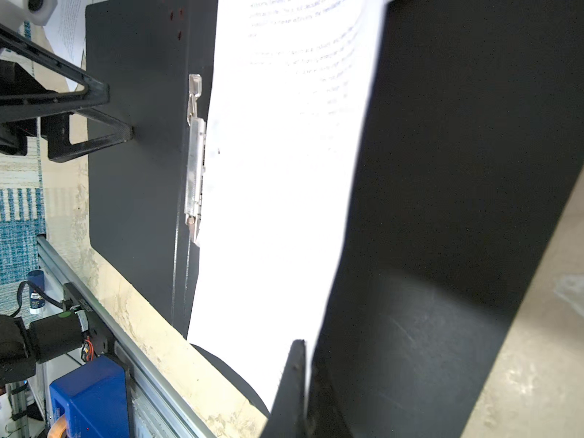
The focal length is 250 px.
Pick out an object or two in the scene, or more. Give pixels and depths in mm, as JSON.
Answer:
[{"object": "printed sheet", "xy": [280, 190], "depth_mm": 163}]

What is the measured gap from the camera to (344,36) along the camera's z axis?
126 millimetres

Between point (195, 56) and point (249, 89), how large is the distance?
2.67 inches

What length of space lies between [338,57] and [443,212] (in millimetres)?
93

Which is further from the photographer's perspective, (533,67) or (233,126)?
(233,126)

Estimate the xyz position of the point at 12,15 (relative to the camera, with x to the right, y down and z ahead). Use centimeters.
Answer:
(-22.2, -15.3, 20.7)

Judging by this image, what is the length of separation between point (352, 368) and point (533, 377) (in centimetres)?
8.8

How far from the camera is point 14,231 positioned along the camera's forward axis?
59.4 centimetres

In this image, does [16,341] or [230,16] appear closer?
[230,16]

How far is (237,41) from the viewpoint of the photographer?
17.2 centimetres

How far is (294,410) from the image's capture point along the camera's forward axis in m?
0.063

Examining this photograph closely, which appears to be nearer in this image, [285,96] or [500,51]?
[500,51]

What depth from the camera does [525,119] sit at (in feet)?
0.308

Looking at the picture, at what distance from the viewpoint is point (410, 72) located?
115 mm

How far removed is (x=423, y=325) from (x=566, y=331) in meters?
0.054

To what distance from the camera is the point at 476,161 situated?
105 mm

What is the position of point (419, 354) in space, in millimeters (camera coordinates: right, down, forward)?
(69, 69, 130)

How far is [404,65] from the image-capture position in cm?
11.6
